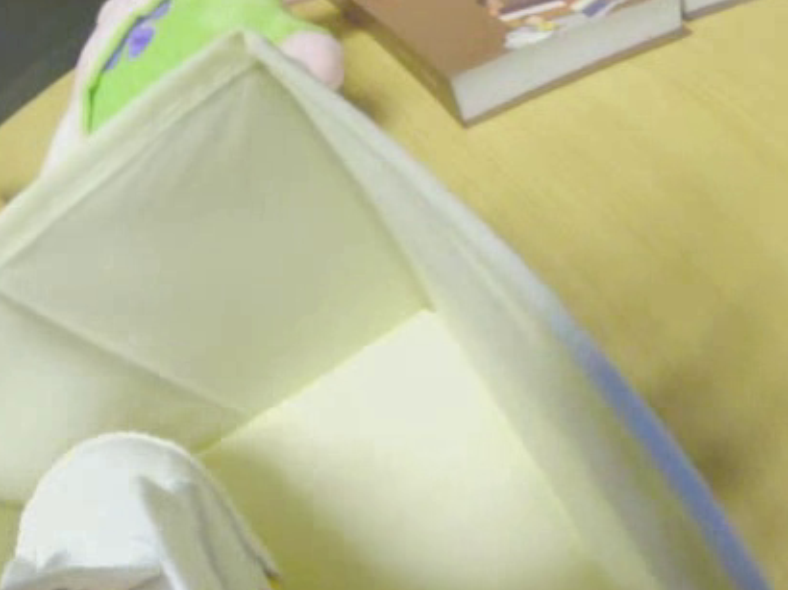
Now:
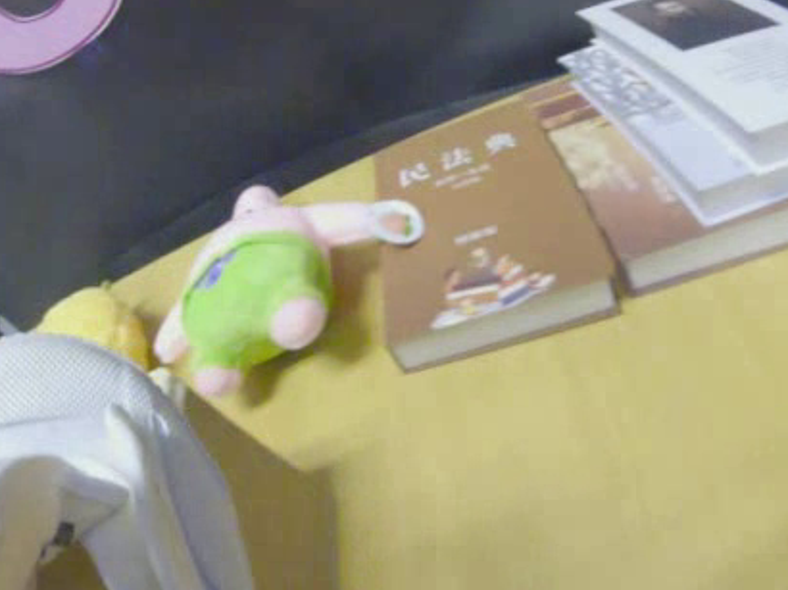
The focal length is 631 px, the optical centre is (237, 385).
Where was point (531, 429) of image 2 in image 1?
[689, 163]
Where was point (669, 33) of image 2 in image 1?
out of view
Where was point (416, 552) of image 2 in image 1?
[658, 349]
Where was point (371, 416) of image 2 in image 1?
[461, 189]
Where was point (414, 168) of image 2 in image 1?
out of view
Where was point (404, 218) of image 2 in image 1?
out of view
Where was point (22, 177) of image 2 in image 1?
out of view
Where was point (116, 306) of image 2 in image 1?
out of view
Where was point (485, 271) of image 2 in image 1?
out of view
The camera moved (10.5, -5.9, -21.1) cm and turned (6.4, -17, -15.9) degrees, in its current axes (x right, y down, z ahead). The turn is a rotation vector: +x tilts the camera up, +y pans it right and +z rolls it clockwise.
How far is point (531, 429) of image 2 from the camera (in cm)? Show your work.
Match in image 1: (689, 163)
Lens distortion: too large to triangulate
Depth by eye: about 36.7 cm
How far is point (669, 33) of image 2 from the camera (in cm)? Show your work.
Match in image 1: out of view, so can't triangulate
Depth by eye: about 33.6 cm
